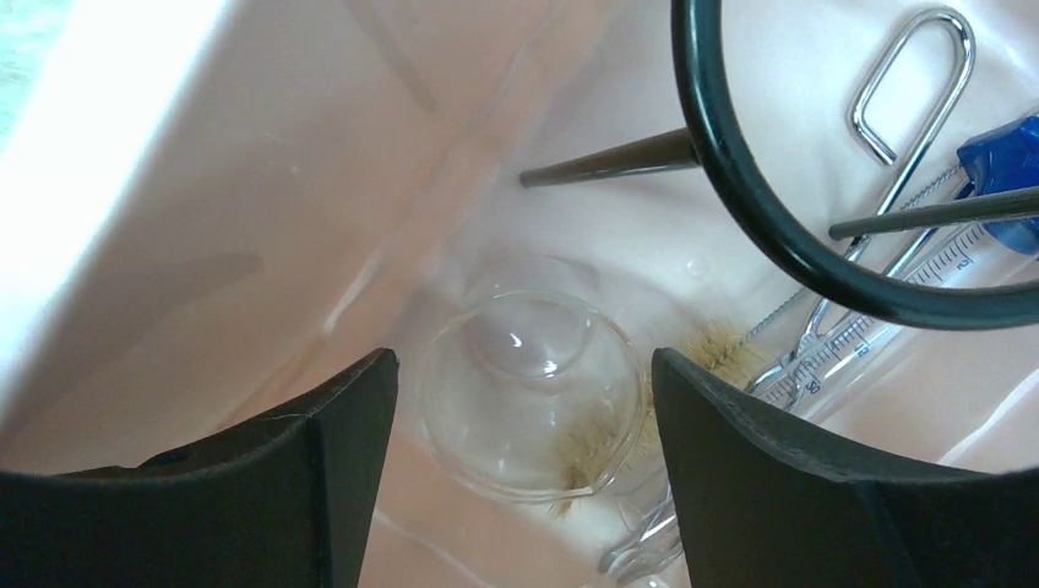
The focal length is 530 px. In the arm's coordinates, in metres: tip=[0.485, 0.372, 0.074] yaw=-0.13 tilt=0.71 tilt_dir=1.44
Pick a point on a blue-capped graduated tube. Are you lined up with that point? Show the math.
Blue-capped graduated tube: at (983, 254)
Going straight down, the gripper lands at: (525, 320)
Gap right in the picture ≈ 0.158 m
Gap up in the picture ≈ 0.026 m
Picture right, in the arm's axes = (cos(yaw), sin(yaw)) = (cos(-0.13), sin(-0.13)) = (0.992, -0.130)
Picture up, in the arm's axes = (-sin(yaw), cos(yaw)) = (0.130, 0.992)
Move = gap right × picture right + gap up × picture up = 0.158 × (0.992, -0.130) + 0.026 × (0.130, 0.992) = (0.160, 0.005) m
New position = tip + move = (0.485, 0.372) + (0.160, 0.005) = (0.645, 0.377) m
Length of the move = √(0.160² + 0.005²) = 0.160 m
Lined up (within 0.02 m)? 0.160 ≥ 0.02, so no
